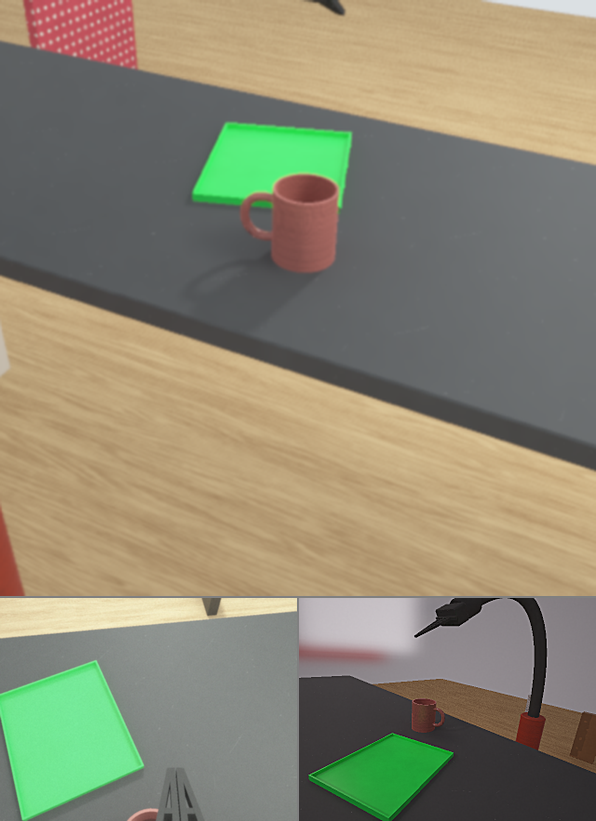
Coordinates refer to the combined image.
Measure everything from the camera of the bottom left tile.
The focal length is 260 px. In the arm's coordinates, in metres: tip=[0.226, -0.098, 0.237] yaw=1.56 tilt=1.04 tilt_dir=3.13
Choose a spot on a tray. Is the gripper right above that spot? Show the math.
Tray: at (65, 738)
Where the gripper would land if lowered vertically: (162, 813)
Gap right in the picture ~ -0.154 m
Gap up in the picture ~ 0.121 m
Picture right, in the arm's axes = (cos(yaw), sin(yaw)) = (cos(1.56), sin(1.56)) = (0.011, 1.000)
Picture up, in the arm's axes = (-sin(yaw), cos(yaw)) = (-1.000, 0.011)
Move = gap right * picture right + gap up * picture up = -0.154 * (0.011, 1.000) + 0.121 * (-1.000, 0.011) = (-0.123, -0.153) m
Goal = tip + move = (0.226, -0.098) + (-0.123, -0.153) = (0.103, -0.251) m
Length of the move = sqrt((-0.123)**2 + (-0.153)**2) = 0.196 m
Lined up (within 0.02 m)? 0.196 >= 0.02, so no
